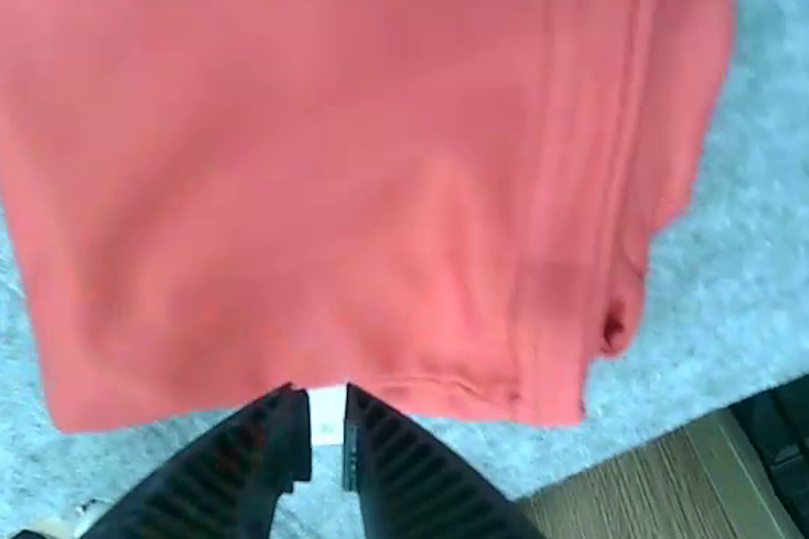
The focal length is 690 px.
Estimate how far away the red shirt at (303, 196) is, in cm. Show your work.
Real size: about 17.4 cm
Opposite edges: (0, 196), (688, 196)
Size in pixels = 688 - 0 = 688 px
Distance = focal length * real size / size in pixels = 690 * 17.4 / 688 = 17.5 cm
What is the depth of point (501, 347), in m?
0.180
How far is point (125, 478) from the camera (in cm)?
25.0
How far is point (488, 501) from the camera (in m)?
0.100
